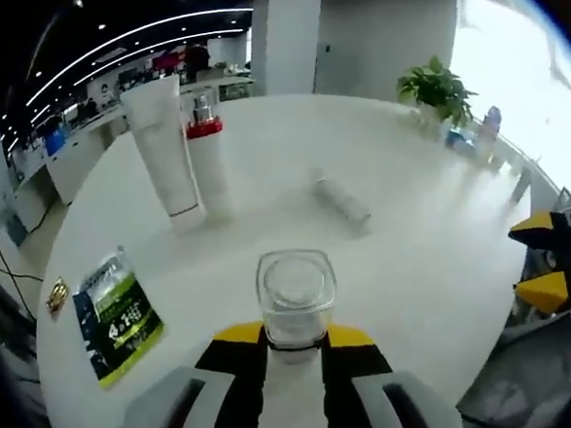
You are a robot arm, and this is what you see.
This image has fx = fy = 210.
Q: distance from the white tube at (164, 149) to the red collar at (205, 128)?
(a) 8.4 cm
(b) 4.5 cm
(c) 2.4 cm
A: b
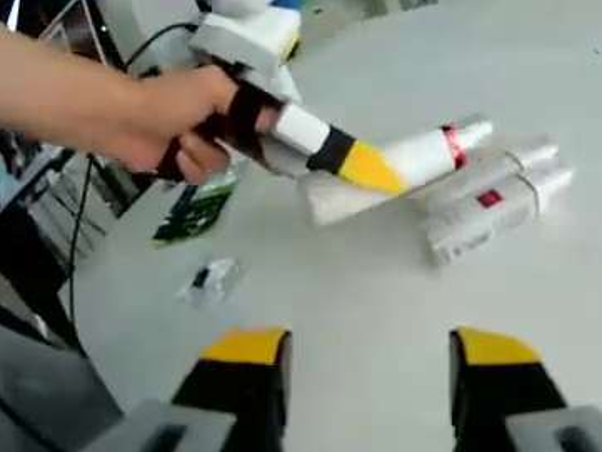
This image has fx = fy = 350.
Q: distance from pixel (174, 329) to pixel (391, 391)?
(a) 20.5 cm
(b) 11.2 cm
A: a
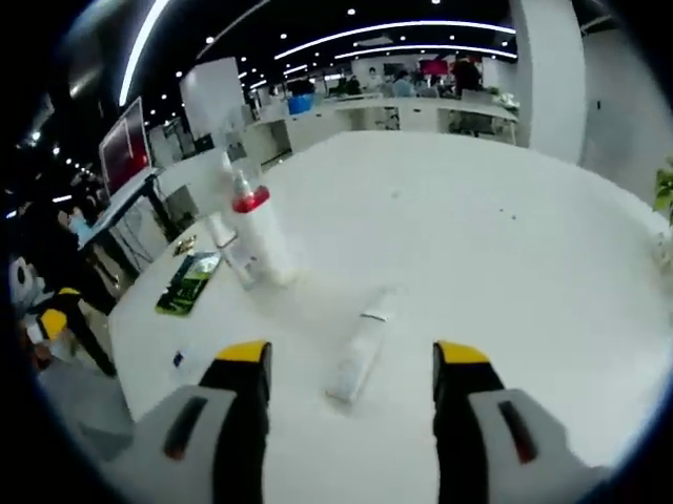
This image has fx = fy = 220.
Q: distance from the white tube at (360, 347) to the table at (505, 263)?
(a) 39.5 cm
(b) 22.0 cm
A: b
